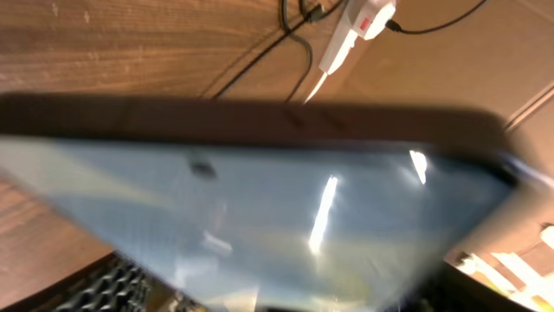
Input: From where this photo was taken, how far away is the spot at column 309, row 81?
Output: approximately 520 mm
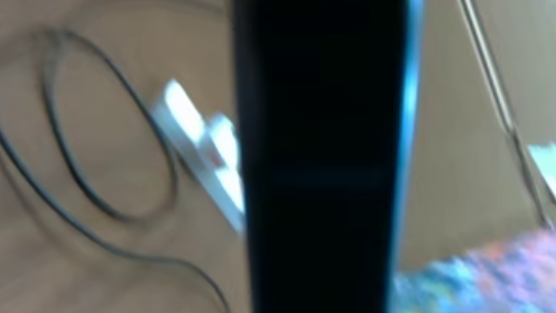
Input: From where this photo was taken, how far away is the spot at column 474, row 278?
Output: approximately 1041 mm
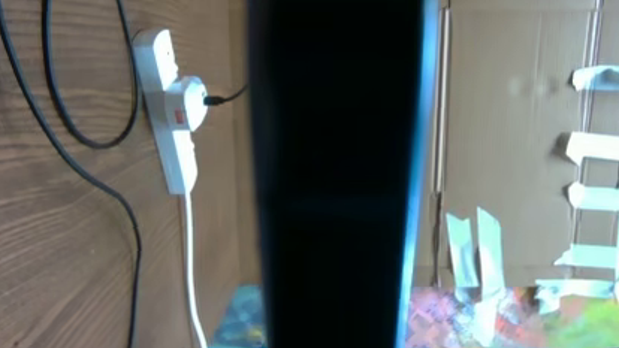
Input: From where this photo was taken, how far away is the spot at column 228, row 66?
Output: approximately 972 mm
